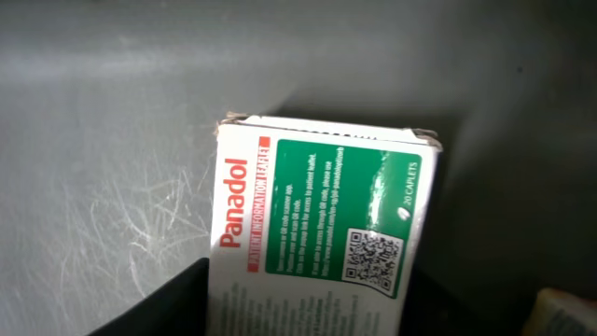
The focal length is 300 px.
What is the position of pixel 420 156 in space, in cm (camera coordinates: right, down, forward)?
(2.7, -0.3, 6.7)

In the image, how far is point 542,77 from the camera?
3.32 inches

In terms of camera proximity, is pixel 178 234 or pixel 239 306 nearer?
pixel 239 306

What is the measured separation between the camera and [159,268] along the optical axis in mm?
99

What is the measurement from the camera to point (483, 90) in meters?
0.086

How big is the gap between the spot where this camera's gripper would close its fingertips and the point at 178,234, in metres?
0.040

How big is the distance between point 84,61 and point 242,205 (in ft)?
0.230

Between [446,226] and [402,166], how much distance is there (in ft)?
0.116

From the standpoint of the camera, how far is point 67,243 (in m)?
0.100

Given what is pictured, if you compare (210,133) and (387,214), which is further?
(210,133)

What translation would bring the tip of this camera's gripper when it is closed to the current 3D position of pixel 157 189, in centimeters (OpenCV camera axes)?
(-4.5, -2.7, 0.1)

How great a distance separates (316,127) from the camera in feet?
0.233

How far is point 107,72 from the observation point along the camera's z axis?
9.2cm

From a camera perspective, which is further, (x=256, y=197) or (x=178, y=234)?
(x=178, y=234)

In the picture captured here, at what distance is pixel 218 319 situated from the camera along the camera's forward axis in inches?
3.03

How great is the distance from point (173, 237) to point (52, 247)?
43mm

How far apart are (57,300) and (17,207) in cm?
3.4

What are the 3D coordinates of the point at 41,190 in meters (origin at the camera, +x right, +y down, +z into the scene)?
(-0.086, 0.007, 0.099)

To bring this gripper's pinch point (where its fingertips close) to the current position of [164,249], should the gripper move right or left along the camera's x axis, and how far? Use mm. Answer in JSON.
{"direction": "left", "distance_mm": 43}

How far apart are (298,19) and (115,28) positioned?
5.5 centimetres

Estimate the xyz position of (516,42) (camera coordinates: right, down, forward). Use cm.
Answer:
(6.0, -3.5, 8.4)

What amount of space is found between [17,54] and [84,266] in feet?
0.231

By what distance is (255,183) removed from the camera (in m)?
0.072

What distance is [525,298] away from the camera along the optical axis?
91 millimetres
